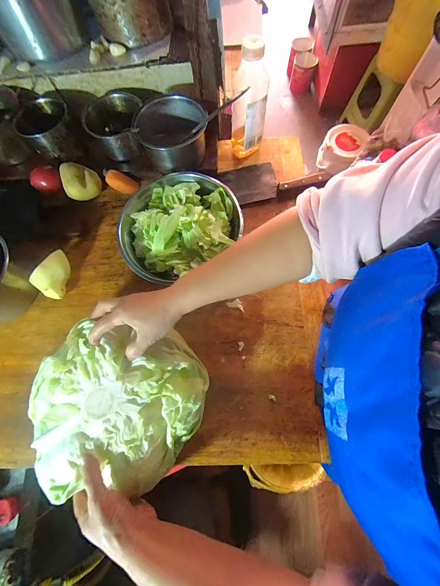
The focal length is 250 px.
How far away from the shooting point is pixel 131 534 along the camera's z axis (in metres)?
0.288

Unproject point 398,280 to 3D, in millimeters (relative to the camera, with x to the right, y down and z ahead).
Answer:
(140, -10, 197)

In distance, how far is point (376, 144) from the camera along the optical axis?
111.6cm

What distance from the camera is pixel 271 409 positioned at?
433 mm

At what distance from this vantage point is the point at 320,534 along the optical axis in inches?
40.91

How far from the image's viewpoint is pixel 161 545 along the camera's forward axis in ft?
0.934

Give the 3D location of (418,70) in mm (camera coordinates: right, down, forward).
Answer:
(793, -893, 1002)

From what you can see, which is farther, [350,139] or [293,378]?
[350,139]

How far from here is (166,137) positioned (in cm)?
57.6

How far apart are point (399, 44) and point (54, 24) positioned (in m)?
1.391

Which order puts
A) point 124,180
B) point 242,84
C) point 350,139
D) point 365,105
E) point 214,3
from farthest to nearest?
point 365,105
point 350,139
point 124,180
point 242,84
point 214,3

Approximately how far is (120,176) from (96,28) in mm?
231

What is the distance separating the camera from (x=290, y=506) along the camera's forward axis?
3.658 feet

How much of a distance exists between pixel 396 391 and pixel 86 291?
1.737ft

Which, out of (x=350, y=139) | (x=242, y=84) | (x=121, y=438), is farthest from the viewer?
(x=350, y=139)

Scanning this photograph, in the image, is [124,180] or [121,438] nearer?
[121,438]

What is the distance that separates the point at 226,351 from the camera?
1.533ft

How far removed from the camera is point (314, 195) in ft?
0.962

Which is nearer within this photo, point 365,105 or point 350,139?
point 350,139

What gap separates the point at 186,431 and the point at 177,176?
46.7 centimetres

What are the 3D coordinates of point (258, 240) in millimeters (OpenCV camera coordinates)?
(49, -68, 319)

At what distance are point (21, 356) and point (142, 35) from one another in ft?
1.918

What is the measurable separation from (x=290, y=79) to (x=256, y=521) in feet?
8.355
